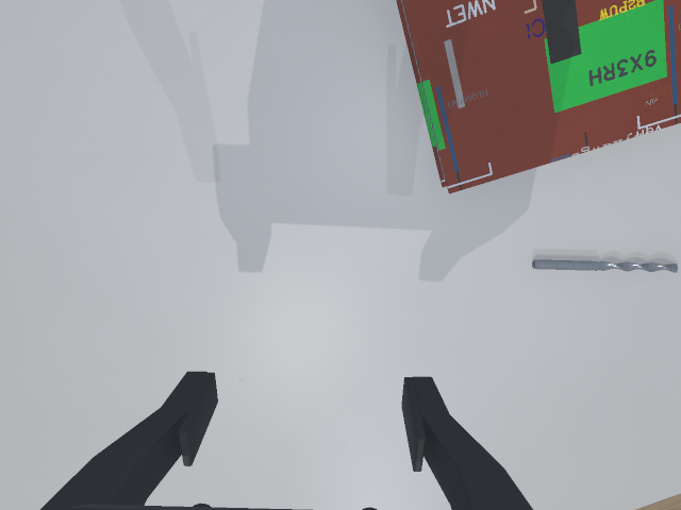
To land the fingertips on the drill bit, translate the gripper 12.0 centimetres to the right, 3.0 centimetres up and 4.2 centimetres forward.
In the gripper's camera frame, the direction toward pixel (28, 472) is down.
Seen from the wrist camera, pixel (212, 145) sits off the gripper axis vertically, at 7.8 centimetres up.
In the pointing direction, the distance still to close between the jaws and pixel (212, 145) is 5.1 centimetres.
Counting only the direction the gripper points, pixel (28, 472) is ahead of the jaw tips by 4.9 centimetres.
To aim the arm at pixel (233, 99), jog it 3.1 centimetres to the left and 9.5 centimetres up.
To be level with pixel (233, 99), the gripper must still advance 5.1 centimetres.
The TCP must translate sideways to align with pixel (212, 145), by 4.1 centimetres to the left.
